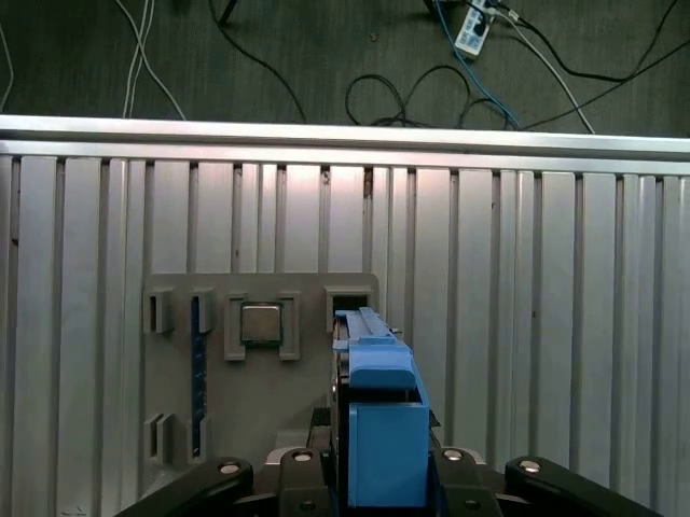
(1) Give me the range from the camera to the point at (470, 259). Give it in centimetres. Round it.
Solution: 40cm.
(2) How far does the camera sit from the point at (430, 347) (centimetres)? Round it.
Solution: Around 40cm.
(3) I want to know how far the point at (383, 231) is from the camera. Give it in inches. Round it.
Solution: The point at (383, 231) sits about 16in away.
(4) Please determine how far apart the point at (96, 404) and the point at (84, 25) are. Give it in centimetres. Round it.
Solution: approx 128cm
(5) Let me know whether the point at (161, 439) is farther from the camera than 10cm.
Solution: Yes
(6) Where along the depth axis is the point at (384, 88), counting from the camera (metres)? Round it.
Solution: I'd estimate 1.24m.
